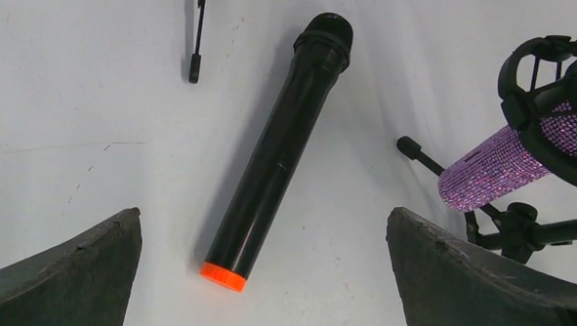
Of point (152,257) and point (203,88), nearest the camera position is point (152,257).
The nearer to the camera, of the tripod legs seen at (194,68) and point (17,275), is point (17,275).
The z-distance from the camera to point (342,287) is 33 cm.
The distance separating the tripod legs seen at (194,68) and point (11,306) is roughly 28 cm.
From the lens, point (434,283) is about 11 cm away.
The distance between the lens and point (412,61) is 43 cm.
